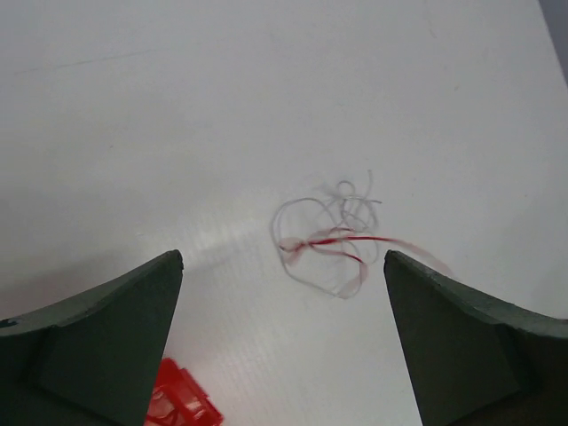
Can you tell how far the tabletop at (178, 106) is from the camera?
Along the camera's viewing axis, the tabletop at (178, 106) is 251 millimeters out.
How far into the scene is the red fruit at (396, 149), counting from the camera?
I can't find the red fruit in this picture.
